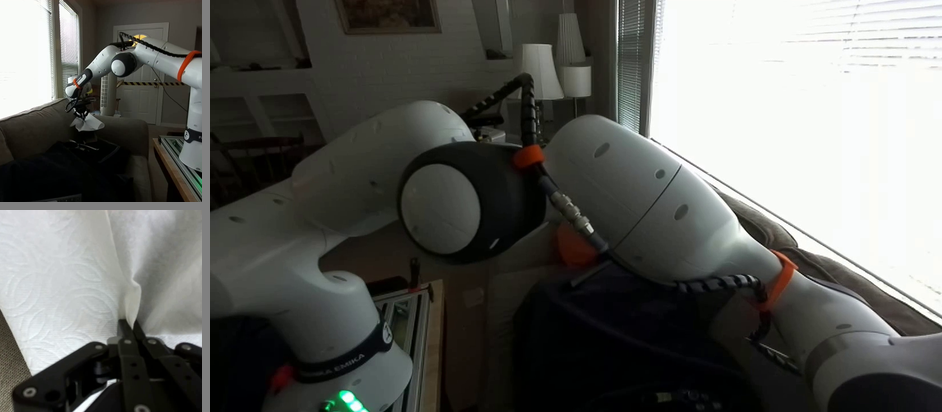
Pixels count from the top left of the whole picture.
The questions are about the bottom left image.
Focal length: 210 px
Input: Estimate how far from the lens the white napkin at (x=65, y=285) is. Report lengths in cm.
Output: 18.5 cm from the camera.
Input: The point at (x=48, y=302): less than 30 cm from camera?
Output: Yes.
Input: What depth does the camera see the point at (x=130, y=248) at in cm?
Output: Close to 16.6 cm.
